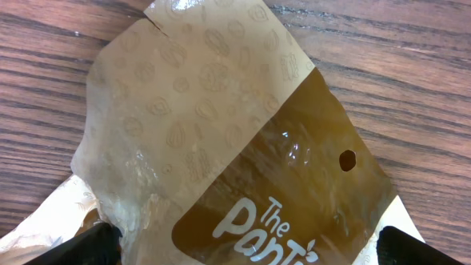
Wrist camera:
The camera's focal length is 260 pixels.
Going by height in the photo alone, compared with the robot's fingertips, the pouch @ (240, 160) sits higher.
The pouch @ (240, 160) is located 0.038 m from the end effector's fingertips.
